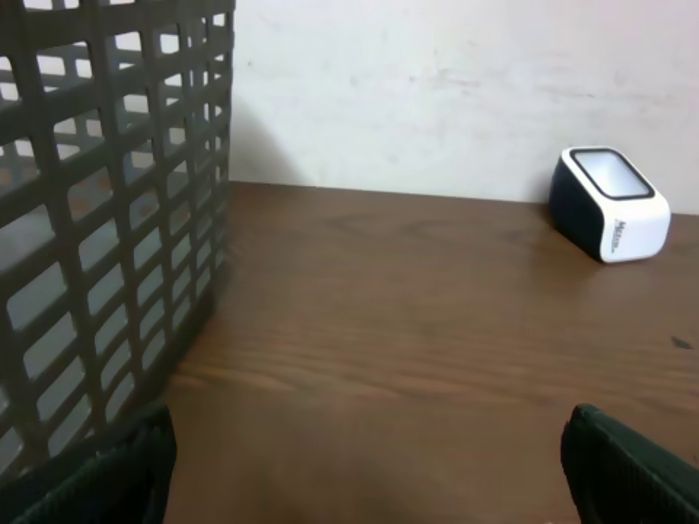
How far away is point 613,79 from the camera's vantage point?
20.72 inches

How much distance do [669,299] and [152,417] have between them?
485mm

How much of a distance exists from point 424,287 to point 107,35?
0.32 m

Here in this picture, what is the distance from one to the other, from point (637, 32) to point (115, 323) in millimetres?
577

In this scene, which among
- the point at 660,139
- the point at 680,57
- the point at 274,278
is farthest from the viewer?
the point at 660,139

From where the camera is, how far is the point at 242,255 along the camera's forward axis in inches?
18.36

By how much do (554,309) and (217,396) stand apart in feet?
0.95

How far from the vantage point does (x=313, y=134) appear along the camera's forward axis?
58.3 cm

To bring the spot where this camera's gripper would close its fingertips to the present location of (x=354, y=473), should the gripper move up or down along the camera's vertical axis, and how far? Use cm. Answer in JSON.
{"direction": "down", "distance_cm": 8.7}

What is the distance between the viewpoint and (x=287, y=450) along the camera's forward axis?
0.921ft

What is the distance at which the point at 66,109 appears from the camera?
162 mm

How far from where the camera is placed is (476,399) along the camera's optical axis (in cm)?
32.0

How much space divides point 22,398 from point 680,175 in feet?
2.27

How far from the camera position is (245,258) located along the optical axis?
461 millimetres

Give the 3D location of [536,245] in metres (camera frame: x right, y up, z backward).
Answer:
(0.206, 0.018, -0.513)

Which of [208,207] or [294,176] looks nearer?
[208,207]

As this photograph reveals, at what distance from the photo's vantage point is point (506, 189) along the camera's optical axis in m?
0.60

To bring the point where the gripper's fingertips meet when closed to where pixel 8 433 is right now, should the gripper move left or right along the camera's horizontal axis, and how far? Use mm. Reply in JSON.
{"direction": "left", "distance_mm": 127}

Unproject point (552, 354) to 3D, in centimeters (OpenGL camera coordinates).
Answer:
(15.9, -7.2, -36.2)

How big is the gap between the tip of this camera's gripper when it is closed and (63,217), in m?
0.14

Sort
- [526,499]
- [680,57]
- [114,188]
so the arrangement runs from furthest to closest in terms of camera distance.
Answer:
[680,57] → [526,499] → [114,188]

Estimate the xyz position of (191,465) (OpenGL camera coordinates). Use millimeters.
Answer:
(-89, -115, -270)

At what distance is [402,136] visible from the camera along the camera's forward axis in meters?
0.58

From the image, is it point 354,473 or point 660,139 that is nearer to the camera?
point 354,473

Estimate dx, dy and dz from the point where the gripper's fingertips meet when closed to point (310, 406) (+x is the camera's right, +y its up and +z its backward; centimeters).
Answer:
(-2.7, -6.1, -21.4)

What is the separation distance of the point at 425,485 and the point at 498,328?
0.538ft

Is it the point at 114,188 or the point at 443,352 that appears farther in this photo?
the point at 443,352
